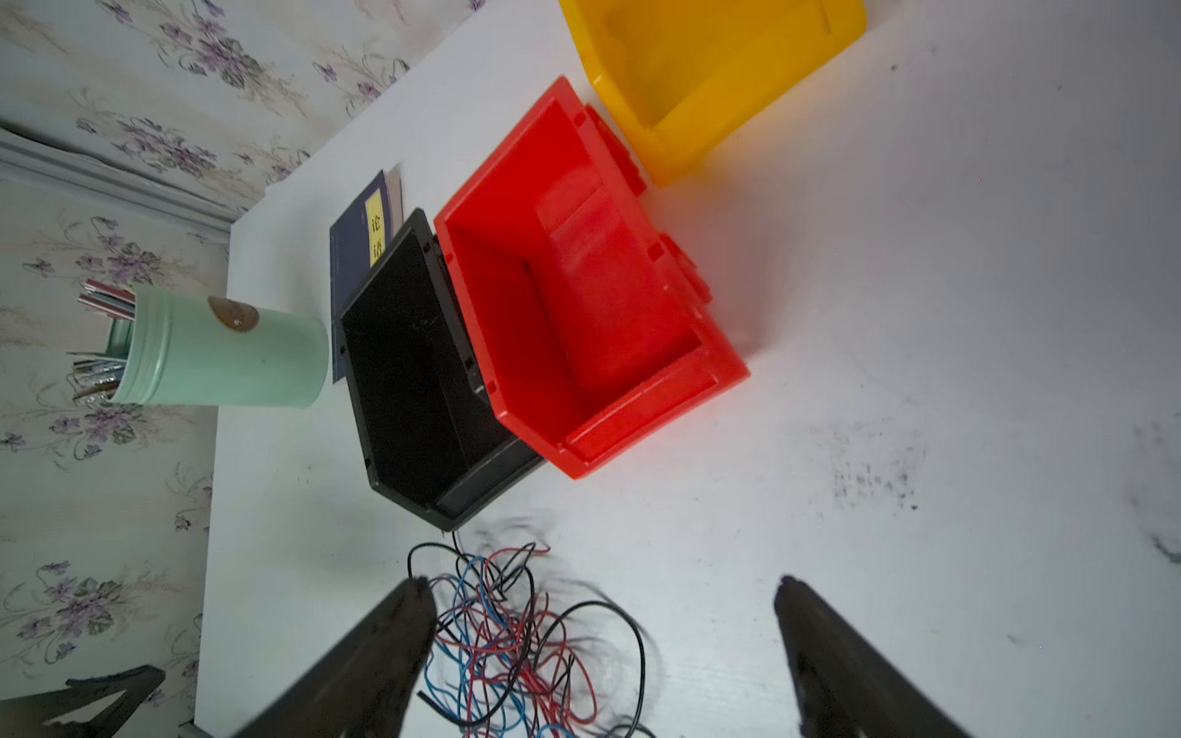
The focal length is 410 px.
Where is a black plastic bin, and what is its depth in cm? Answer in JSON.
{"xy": [445, 457], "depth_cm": 32.9}
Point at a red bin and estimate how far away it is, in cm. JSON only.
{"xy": [604, 349], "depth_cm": 28.2}
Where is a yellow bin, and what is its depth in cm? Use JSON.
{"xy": [686, 65], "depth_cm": 27.3}
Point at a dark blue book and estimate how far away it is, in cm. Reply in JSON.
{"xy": [363, 232], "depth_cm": 45.2}
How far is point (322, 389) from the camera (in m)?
0.48
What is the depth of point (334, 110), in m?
0.54
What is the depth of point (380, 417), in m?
0.30
